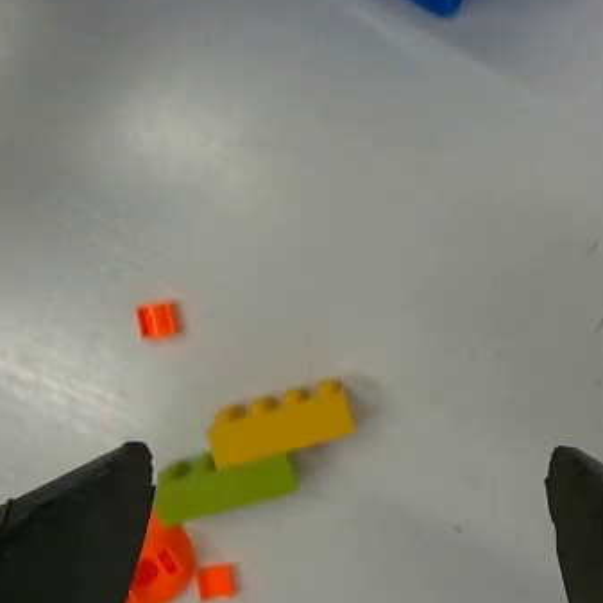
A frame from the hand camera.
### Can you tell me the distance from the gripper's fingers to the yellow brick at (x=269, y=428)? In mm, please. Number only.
167

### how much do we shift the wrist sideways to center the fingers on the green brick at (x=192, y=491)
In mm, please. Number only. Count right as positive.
-76

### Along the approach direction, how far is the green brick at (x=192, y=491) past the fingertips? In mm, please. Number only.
78

